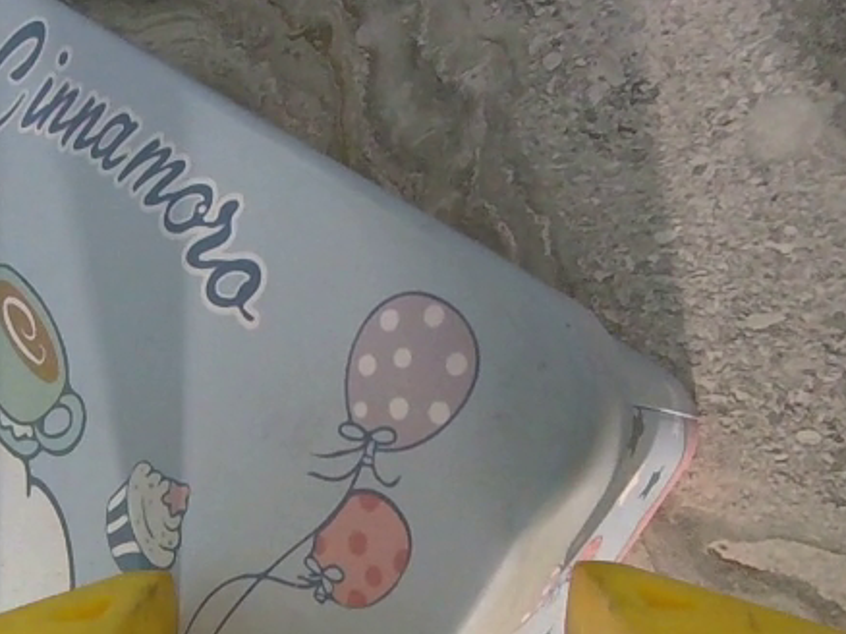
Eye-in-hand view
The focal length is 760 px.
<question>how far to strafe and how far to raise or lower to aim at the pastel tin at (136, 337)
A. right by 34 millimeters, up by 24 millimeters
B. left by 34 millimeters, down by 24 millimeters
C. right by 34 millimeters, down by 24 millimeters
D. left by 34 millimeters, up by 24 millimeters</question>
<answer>D</answer>
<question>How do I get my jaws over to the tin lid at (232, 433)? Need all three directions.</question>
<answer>Left by 19 millimeters, up by 18 millimeters, forward by 11 millimeters.</answer>
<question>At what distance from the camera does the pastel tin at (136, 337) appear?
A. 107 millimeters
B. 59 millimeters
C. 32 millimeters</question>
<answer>A</answer>
